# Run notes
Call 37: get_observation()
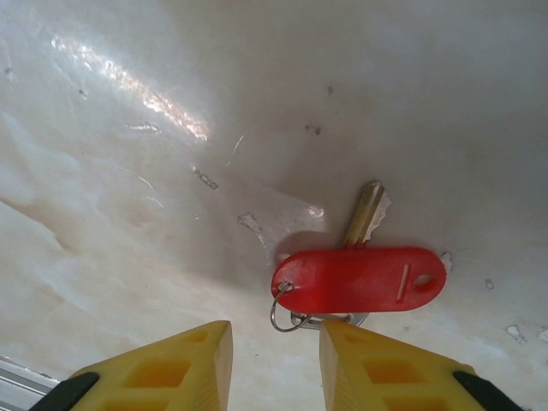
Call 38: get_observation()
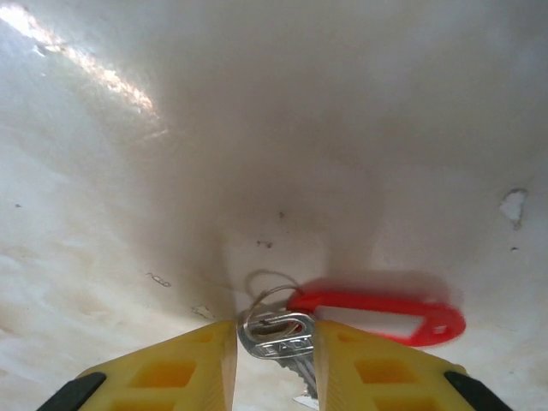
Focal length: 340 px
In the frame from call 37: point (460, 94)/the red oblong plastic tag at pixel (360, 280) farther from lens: the red oblong plastic tag at pixel (360, 280)
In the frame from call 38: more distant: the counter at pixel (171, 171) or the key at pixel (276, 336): the key
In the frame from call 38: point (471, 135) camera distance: 6.3 cm
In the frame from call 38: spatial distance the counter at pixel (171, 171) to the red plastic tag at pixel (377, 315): 6.8 cm
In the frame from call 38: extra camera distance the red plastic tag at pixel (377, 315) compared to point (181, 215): 2.2 cm
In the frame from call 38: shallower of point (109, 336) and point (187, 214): point (187, 214)
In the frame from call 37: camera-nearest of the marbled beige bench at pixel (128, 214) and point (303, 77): point (303, 77)
